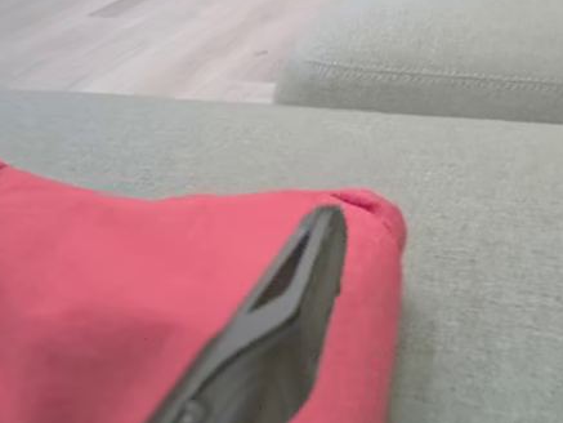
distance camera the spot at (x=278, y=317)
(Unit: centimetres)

Roughly 8.5 cm.

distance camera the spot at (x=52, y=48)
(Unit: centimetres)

Roughly 165.2 cm.

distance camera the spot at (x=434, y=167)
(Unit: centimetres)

Roughly 31.6 cm.

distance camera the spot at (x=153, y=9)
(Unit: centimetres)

Roughly 181.6 cm.

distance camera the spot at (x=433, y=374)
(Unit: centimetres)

Roughly 20.4 cm.

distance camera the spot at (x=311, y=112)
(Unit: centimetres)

Roughly 41.3 cm.

